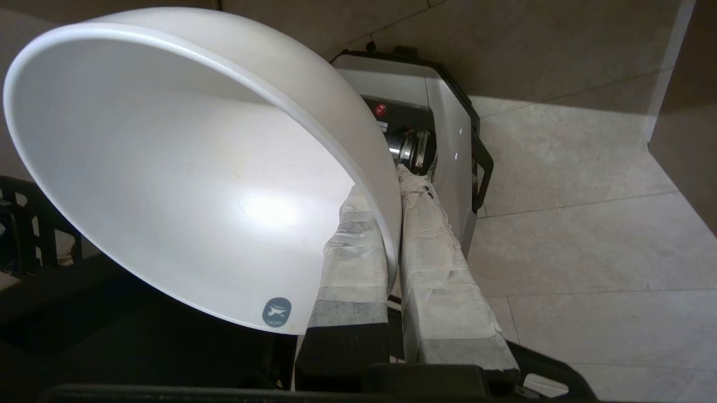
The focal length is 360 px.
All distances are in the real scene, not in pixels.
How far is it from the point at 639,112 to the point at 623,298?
0.63m

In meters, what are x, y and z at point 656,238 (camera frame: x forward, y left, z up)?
(1.050, -0.868, -0.104)

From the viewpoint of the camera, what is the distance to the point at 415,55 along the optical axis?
1.04 metres

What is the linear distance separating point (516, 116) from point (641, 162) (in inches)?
13.73

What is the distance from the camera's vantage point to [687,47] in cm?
77.6

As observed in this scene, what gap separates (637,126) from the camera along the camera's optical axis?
0.93 metres

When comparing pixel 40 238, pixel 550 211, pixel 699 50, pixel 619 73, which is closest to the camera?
pixel 40 238

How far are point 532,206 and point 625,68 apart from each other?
44.7 centimetres

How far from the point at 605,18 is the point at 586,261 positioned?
725 millimetres

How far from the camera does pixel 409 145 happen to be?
3.039ft

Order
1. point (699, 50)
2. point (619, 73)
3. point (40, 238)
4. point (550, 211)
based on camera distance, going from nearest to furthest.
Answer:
point (40, 238) < point (699, 50) < point (619, 73) < point (550, 211)

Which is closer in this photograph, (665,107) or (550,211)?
(665,107)

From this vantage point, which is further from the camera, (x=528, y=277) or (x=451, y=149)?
(x=528, y=277)

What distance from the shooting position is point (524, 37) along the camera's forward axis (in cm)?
92.6

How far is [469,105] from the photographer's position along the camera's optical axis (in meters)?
0.88

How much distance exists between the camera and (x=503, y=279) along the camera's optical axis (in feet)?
4.34

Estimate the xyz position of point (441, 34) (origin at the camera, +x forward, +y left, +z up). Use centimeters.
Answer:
(99.5, -22.2, 46.8)

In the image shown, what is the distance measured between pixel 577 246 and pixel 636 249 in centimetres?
15.6

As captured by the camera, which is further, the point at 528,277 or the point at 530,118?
the point at 528,277

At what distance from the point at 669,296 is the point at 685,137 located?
66.4cm

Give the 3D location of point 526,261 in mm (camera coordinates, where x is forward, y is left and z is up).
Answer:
(1250, -575, -205)

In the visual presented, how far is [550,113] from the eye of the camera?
0.99m

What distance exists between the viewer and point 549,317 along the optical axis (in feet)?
4.37
